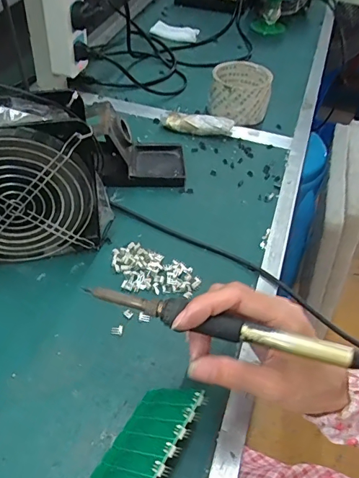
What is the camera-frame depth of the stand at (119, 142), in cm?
49.3
